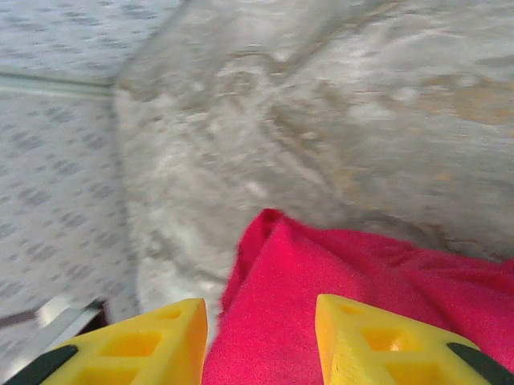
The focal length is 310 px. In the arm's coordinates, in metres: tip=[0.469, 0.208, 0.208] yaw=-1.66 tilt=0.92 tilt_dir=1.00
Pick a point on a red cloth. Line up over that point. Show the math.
Red cloth: at (429, 298)
Going straight down, the gripper lands at: (464, 229)
Offset right in the image ≈ 0.006 m (as if seen from straight overhead; perspective puts the point's pixel left of the landing spot)
Offset up in the image ≈ -0.026 m
Image right, in the arm's axes = (cos(yaw), sin(yaw)) = (cos(-1.66), sin(-1.66)) = (-0.089, -0.996)
Image up, in the arm's axes = (-sin(yaw), cos(yaw)) = (0.996, -0.089)
Move = offset right * image right + offset up * image up = 0.006 * (-0.089, -0.996) + (-0.026) * (0.996, -0.089) = (-0.026, -0.004) m
New position = tip + move = (0.469, 0.208) + (-0.026, -0.004) = (0.443, 0.204) m
Distance to move = sqrt((-0.026)^2 + (-0.004)^2) = 0.026 m
Already lined up (within 0.02 m)? 0.026 >= 0.02, so no
